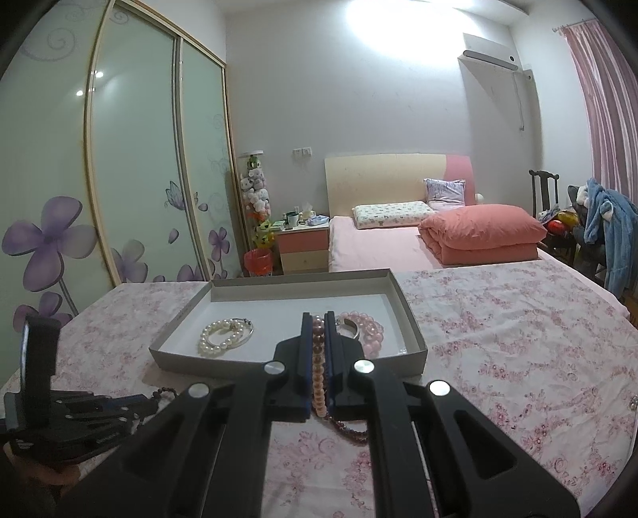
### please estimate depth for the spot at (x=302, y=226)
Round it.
2.1m

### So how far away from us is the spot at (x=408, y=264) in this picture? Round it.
1.2m

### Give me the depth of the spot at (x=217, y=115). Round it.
1.8m

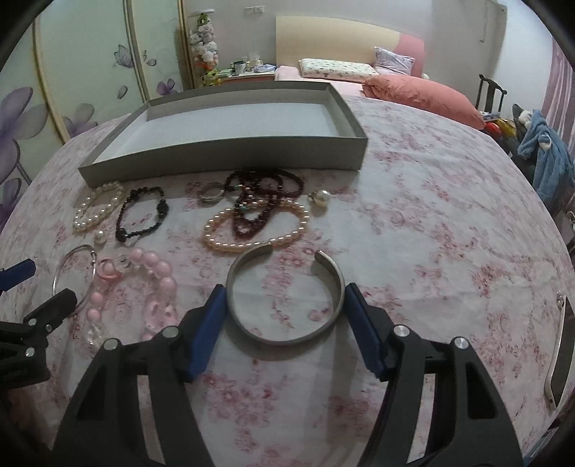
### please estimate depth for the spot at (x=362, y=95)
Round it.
1.2m

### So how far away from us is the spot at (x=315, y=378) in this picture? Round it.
0.1m

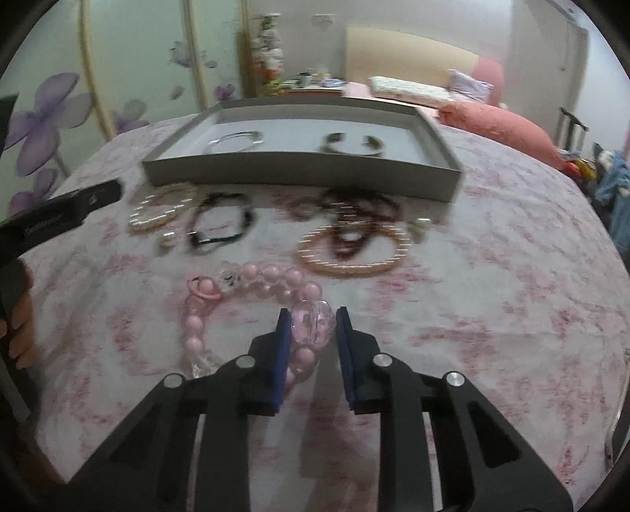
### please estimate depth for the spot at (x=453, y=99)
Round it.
1.3m

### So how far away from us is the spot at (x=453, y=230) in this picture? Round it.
0.2m

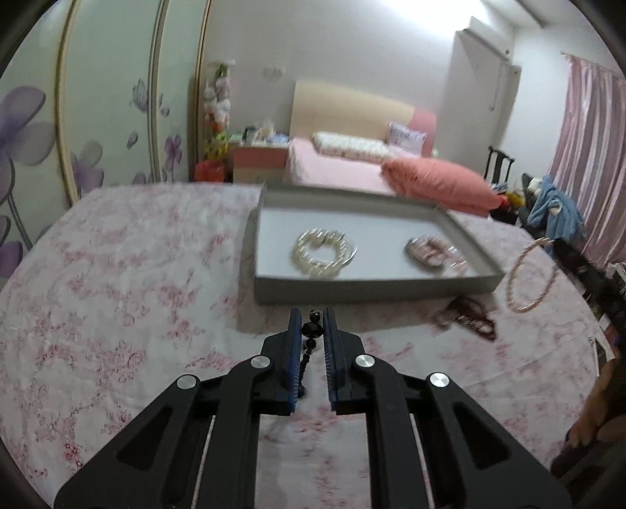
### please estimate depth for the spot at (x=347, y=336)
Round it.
0.1m

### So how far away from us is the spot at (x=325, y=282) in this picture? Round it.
0.2m

